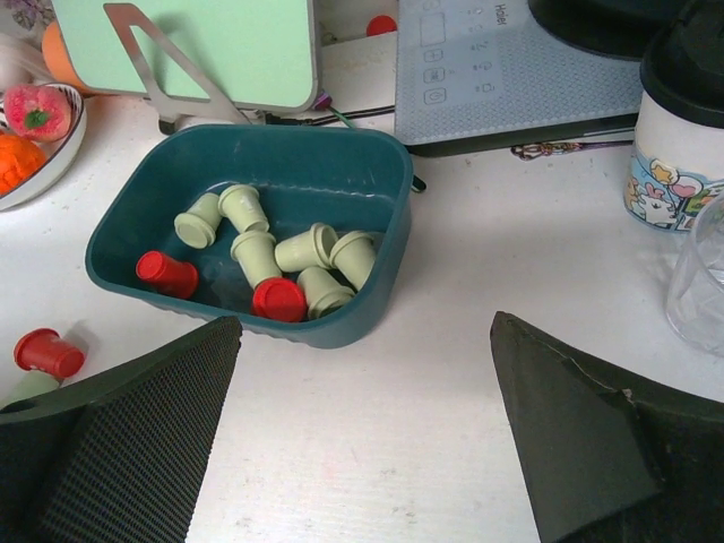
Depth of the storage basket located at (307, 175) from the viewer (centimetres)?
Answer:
around 38.9 cm
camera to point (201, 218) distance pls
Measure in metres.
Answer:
around 0.379 m
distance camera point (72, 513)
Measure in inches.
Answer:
around 2.7 in
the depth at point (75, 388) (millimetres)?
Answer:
around 88 mm
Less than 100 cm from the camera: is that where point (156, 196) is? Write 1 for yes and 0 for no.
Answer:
1
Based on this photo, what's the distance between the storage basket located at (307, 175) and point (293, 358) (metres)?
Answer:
around 0.161 m
